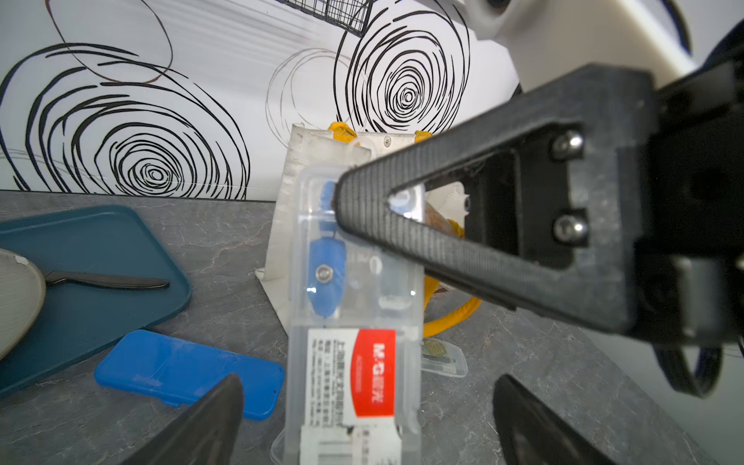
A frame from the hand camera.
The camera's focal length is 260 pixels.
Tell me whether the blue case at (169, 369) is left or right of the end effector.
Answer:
left
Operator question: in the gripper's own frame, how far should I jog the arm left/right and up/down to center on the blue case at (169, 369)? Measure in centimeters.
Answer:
left by 19.1; down by 13.0
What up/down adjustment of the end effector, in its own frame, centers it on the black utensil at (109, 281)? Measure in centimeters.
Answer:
down by 9.1
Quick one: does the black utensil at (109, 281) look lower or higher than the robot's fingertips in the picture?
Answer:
higher
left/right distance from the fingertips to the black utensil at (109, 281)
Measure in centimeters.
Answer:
left by 29.8
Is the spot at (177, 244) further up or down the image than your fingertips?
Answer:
up
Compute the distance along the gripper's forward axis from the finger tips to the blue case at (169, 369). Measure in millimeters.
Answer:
104
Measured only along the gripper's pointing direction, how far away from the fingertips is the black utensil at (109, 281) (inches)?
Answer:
7.1
